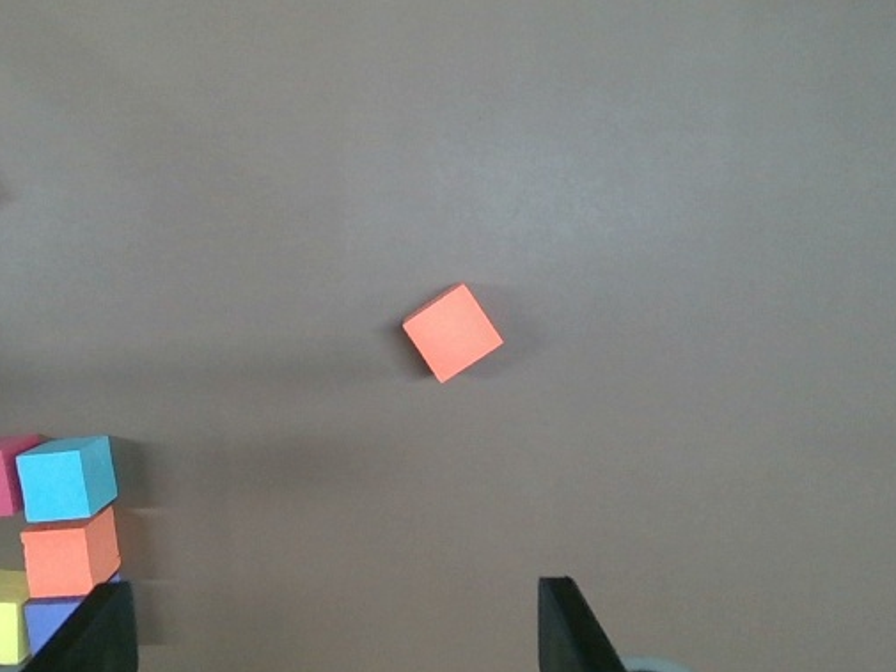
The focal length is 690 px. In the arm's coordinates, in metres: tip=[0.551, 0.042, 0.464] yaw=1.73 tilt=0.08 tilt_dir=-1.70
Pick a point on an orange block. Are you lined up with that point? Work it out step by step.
Orange block: pixel (453, 332)
Spot straight below the gripper: (404, 356)
Error right in the picture: about 0.042 m
Error up in the picture: about 0.027 m
Picture right, in the arm's axes = (cos(yaw), sin(yaw)) = (cos(1.73), sin(1.73)) = (-0.159, 0.987)
Picture up, in the arm's axes = (-sin(yaw), cos(yaw)) = (-0.987, -0.159)
Move = error right * picture right + error up * picture up = 0.042 * (-0.159, 0.987) + 0.027 * (-0.987, -0.159) = (-0.033, 0.037) m
Target = tip + move = (0.551, 0.042) + (-0.033, 0.037) = (0.518, 0.079) m
Distance to move = sqrt((-0.033)^2 + 0.037^2) = 0.050 m
Lined up (within 0.02 m)? 0.050 >= 0.02, so no
